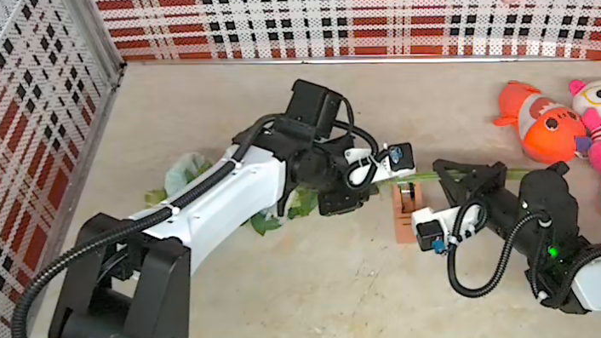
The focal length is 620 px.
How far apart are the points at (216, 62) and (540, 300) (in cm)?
84.0
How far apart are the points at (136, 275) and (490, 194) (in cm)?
45.6
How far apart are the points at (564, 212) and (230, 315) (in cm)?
52.1
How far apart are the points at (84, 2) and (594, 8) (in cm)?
95.1
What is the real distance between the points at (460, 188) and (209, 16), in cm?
65.3
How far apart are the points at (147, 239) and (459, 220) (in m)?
0.40
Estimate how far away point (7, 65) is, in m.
0.95
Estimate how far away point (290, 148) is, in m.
0.67
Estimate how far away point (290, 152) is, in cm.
66.6
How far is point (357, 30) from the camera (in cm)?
126.0
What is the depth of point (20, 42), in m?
0.98
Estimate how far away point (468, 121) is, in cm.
113.7
